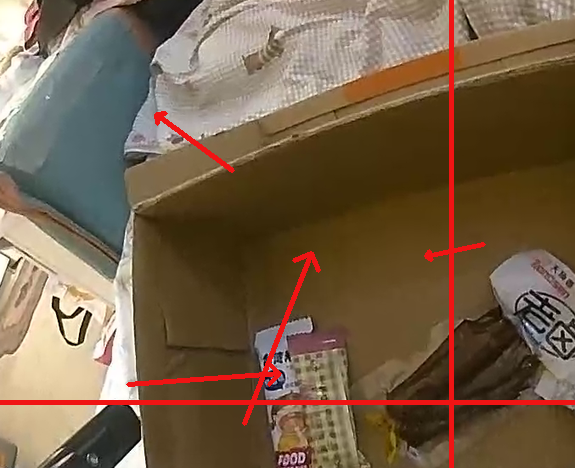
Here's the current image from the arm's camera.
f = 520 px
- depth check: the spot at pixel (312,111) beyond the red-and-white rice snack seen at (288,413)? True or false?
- true
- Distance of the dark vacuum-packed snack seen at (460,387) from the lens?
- 26.5 cm
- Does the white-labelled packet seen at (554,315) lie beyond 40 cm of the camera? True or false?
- false
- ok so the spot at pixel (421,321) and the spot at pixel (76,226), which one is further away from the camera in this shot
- the spot at pixel (76,226)
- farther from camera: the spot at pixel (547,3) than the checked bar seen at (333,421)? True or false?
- true
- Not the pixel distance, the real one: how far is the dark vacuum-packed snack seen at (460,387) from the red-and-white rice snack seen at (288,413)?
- 11.5 cm
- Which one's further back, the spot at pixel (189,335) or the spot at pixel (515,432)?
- the spot at pixel (189,335)
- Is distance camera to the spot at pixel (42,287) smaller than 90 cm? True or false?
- false
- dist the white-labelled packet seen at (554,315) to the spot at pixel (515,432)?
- 6.8 cm
